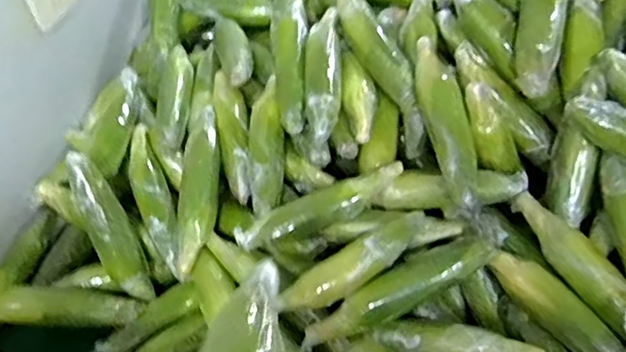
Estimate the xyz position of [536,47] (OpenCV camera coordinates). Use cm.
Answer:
(28.1, -16.1, 73.5)

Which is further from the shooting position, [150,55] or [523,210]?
[150,55]

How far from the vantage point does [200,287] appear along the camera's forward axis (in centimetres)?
79.3

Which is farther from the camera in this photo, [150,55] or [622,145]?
[150,55]

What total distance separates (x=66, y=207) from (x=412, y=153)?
0.538 meters

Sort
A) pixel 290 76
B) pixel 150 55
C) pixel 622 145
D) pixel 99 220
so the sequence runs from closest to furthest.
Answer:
pixel 622 145 < pixel 99 220 < pixel 290 76 < pixel 150 55

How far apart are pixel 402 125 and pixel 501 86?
0.493ft

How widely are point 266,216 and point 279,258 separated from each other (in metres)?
0.076

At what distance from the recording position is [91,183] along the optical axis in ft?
2.590

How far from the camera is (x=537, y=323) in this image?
73.8 centimetres

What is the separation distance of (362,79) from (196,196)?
0.302 metres

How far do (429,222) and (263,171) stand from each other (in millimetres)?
246

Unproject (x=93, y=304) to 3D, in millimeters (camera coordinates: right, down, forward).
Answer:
(-315, 185, 798)

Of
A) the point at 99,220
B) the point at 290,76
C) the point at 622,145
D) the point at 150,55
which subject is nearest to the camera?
the point at 622,145

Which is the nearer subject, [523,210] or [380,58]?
[523,210]

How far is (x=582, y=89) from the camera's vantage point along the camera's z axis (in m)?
0.763

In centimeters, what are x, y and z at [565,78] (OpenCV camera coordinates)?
(34.8, -13.4, 80.7)

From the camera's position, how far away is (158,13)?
1.031 metres

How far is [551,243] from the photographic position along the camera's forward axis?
29.07 inches

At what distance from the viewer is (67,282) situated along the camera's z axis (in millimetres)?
857

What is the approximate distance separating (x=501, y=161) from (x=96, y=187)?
1.851ft

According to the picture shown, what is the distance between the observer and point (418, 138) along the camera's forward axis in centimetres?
87.1

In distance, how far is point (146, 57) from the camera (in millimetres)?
1050
